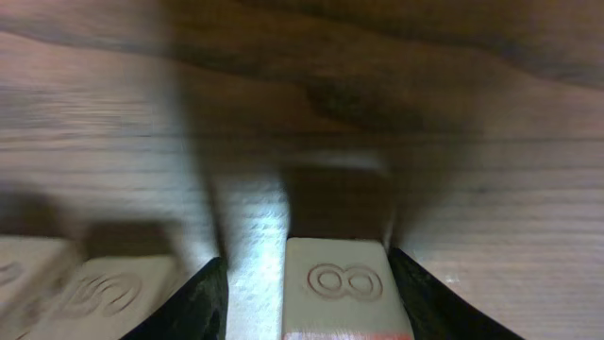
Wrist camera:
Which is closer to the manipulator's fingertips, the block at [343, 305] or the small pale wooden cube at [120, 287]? the block
